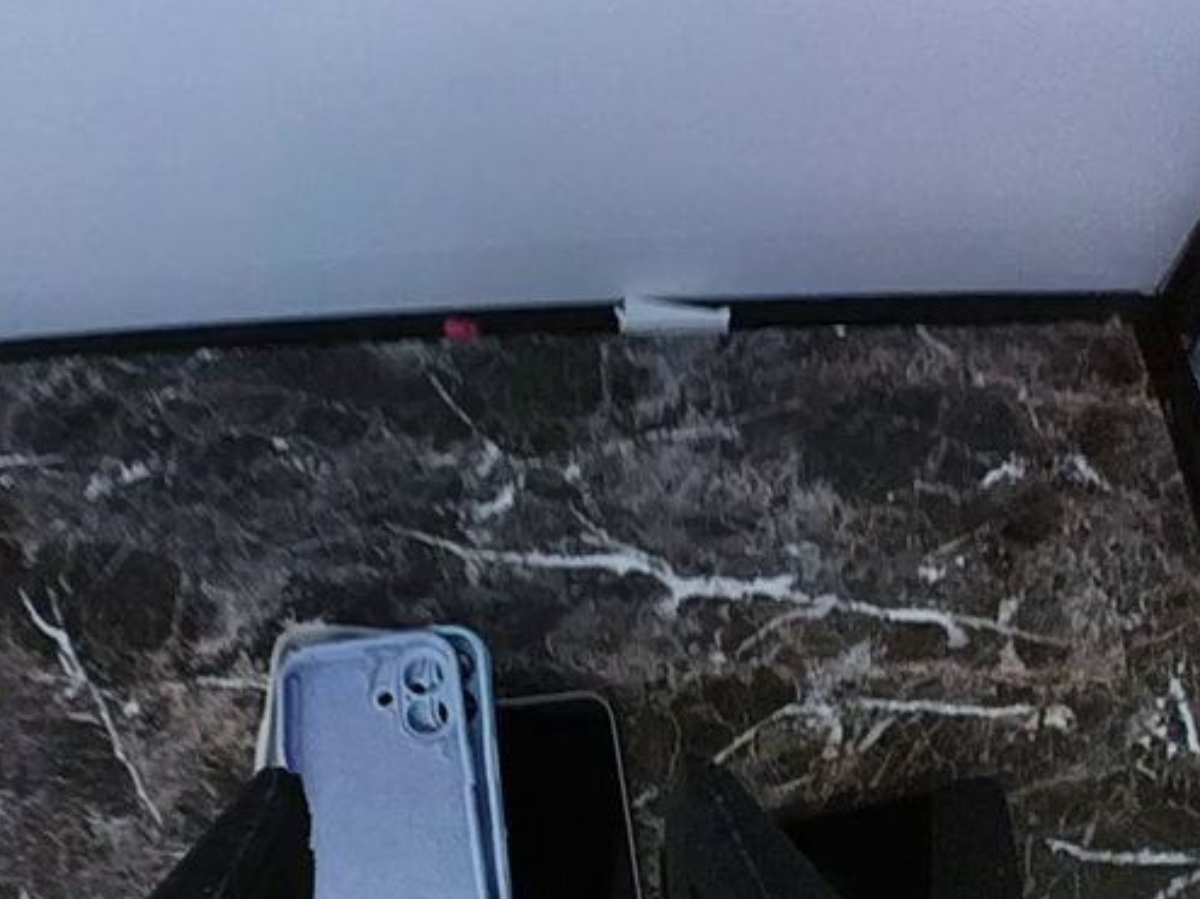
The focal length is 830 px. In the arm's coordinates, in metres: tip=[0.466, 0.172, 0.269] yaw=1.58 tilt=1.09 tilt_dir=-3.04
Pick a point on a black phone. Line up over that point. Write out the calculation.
Black phone: pixel (563, 766)
Going straight down, the gripper lands at: (602, 881)
Offset right in the picture ≈ -0.015 m
Offset up in the picture ≈ 0.050 m
Picture right, in the arm's axes = (cos(yaw), sin(yaw)) = (cos(1.58), sin(1.58)) = (-0.009, 1.000)
Picture up, in the arm's axes = (-sin(yaw), cos(yaw)) = (-1.000, -0.009)
Move = offset right · picture right + offset up · picture up = -0.015 · (-0.009, 1.000) + 0.050 · (-1.000, -0.009) = (-0.050, -0.015) m
Target = tip + move = (0.466, 0.172) + (-0.050, -0.015) = (0.416, 0.157) m
Distance to move = √((-0.050)² + (-0.015)²) = 0.052 m
Lined up before the move (within 0.02 m)? 0.052 ≥ 0.02, so no
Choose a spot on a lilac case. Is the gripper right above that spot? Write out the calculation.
Lilac case: pixel (374, 730)
Going straight down, the gripper lands at: (602, 881)
Offset right in the picture ≈ -0.087 m
Offset up in the picture ≈ 0.063 m
Picture right, in the arm's axes = (cos(yaw), sin(yaw)) = (cos(1.58), sin(1.58)) = (-0.009, 1.000)
Picture up, in the arm's axes = (-sin(yaw), cos(yaw)) = (-1.000, -0.009)
Move = offset right · picture right + offset up · picture up = -0.087 · (-0.009, 1.000) + 0.063 · (-1.000, -0.009) = (-0.062, -0.088) m
Target = tip + move = (0.466, 0.172) + (-0.062, -0.088) = (0.404, 0.084) m
Distance to move = √((-0.062)² + (-0.088)²) = 0.108 m
Lined up (within 0.02 m)? 0.108 ≥ 0.02, so no
